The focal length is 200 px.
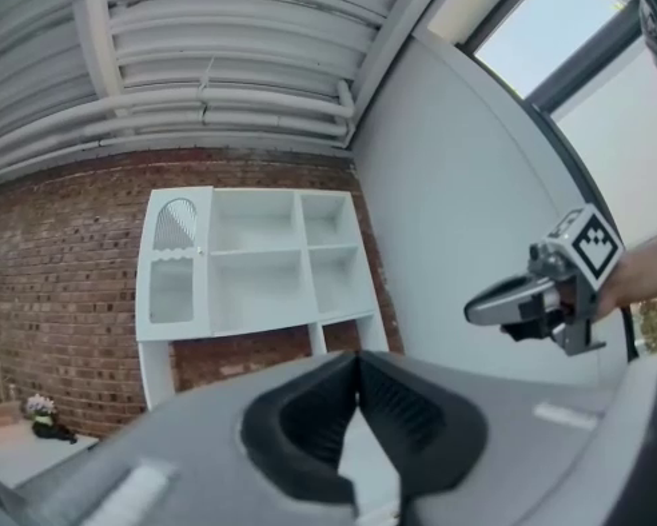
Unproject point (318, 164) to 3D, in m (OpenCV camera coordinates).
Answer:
(-0.095, -0.831, 1.593)

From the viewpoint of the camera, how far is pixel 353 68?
1.223 m

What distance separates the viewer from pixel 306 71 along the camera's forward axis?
1.218m

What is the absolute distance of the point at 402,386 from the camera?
2.80 inches

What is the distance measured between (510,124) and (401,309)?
1190 mm

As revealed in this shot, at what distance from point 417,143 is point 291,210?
866 millimetres

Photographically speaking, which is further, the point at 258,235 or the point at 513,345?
the point at 258,235

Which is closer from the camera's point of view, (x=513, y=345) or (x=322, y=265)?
(x=513, y=345)

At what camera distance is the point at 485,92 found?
562 mm

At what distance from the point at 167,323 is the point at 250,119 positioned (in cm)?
133.3

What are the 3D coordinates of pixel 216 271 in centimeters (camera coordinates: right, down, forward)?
(-57.7, 4.9, 98.4)

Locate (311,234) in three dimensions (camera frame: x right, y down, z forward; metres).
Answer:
(-0.106, -0.181, 1.260)

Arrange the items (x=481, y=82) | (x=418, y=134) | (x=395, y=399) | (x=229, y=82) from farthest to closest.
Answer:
(x=229, y=82) → (x=418, y=134) → (x=481, y=82) → (x=395, y=399)

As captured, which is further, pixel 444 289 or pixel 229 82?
pixel 229 82

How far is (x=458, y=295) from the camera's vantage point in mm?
889

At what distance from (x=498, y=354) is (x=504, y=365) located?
0.186ft

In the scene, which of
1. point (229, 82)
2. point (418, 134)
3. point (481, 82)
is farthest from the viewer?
point (229, 82)

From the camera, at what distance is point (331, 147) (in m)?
1.686

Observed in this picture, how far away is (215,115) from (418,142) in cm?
134.7

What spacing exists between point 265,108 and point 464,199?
1.419 meters

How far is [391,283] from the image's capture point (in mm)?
1359

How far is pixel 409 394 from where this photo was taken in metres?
0.067

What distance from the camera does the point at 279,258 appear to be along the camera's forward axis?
1014 mm
